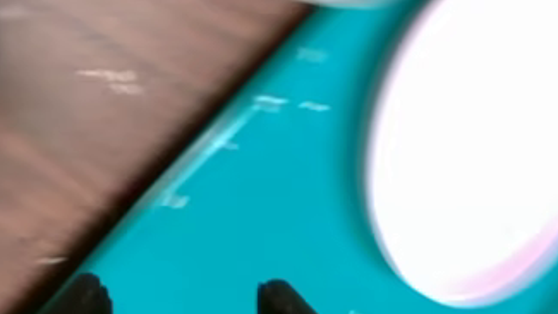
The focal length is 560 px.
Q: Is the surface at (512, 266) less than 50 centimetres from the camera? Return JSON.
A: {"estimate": true}
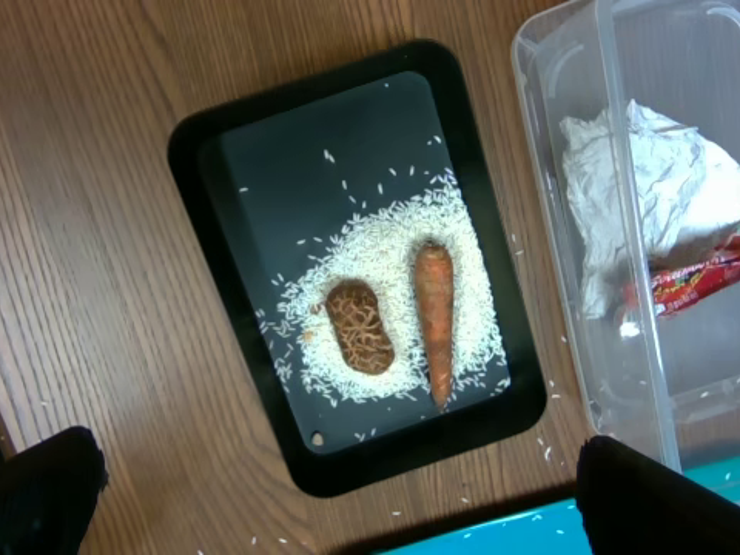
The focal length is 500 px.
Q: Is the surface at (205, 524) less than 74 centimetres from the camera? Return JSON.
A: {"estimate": true}
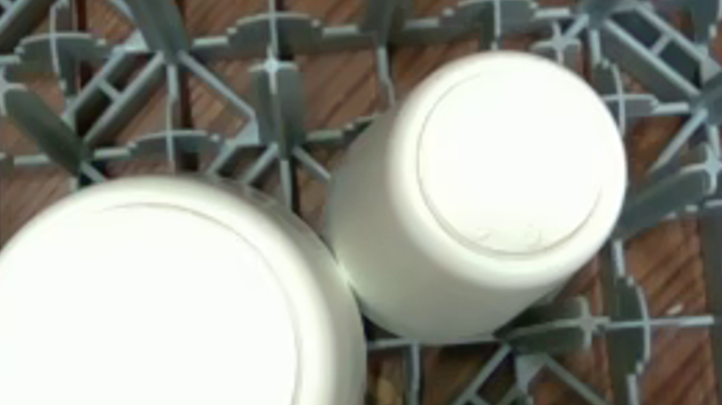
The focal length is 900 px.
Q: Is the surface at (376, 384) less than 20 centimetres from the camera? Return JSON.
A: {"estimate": false}
